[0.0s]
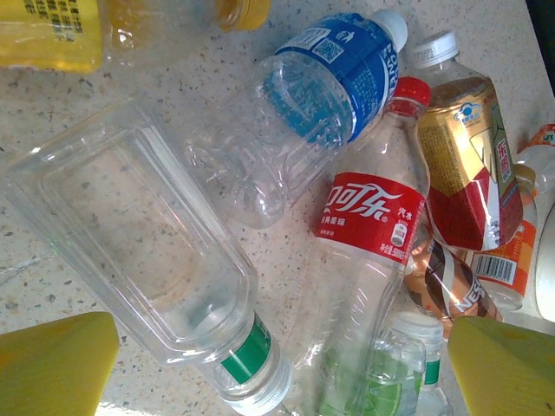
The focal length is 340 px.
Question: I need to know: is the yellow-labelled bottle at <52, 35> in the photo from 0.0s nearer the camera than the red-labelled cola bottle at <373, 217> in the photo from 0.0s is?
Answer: Yes.

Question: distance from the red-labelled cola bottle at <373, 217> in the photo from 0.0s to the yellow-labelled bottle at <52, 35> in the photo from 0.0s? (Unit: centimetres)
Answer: 17.0

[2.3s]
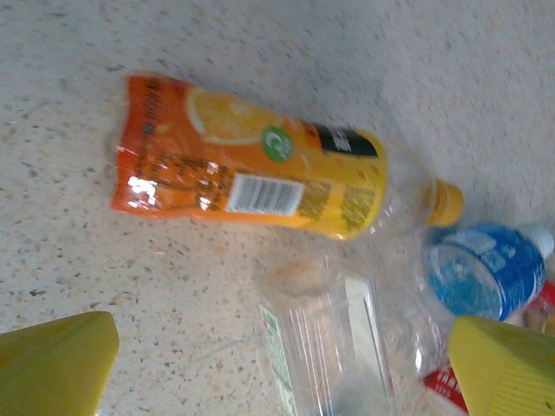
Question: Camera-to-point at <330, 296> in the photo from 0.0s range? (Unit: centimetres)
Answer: 21.8

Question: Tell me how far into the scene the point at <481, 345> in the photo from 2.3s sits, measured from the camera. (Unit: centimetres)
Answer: 7.9

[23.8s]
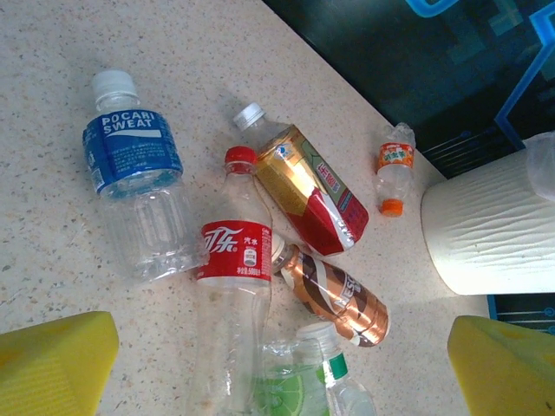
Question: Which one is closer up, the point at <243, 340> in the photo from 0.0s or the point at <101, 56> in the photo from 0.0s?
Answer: point at <101, 56> in the photo from 0.0s

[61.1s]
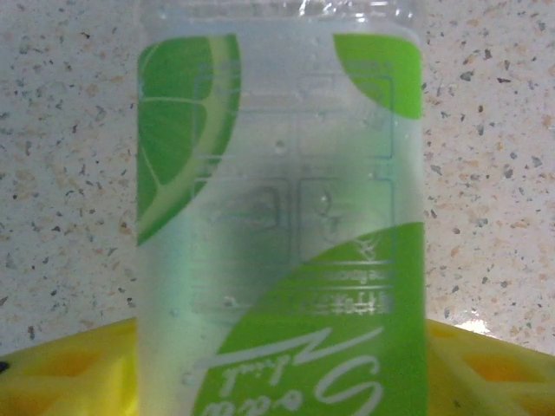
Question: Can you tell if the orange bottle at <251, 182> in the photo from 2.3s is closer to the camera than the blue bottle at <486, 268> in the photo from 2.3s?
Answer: Yes.

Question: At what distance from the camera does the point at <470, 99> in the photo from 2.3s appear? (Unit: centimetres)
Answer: 27.4

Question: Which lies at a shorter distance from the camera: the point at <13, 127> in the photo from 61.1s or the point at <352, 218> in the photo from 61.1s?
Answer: point at <352, 218> in the photo from 61.1s

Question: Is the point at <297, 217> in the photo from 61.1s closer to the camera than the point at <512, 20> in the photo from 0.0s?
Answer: Yes.

